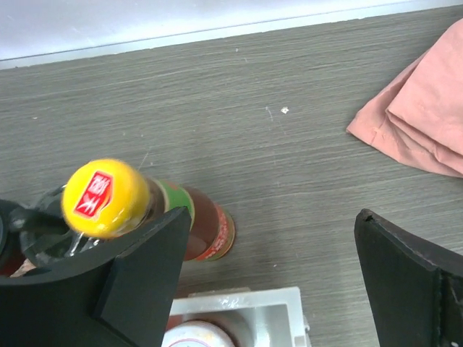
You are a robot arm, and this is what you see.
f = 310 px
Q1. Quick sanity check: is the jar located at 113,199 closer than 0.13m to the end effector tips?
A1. Yes.

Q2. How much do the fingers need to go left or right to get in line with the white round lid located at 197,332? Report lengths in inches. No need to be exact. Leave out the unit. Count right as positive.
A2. -2

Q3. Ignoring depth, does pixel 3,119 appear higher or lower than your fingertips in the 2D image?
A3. Higher.

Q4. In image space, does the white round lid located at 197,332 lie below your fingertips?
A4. Yes.

